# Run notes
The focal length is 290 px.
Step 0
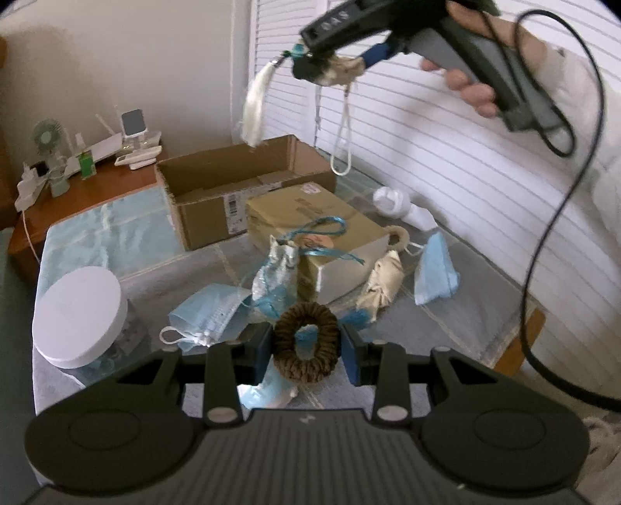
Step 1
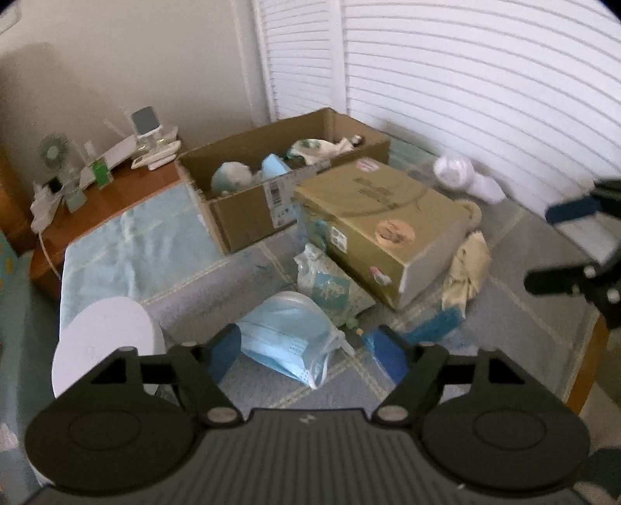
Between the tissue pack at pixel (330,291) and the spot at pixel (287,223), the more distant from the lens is the spot at pixel (287,223).
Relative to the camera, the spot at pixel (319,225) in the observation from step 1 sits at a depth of 256 millimetres.
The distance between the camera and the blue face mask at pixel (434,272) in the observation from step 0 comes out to 287 millimetres.
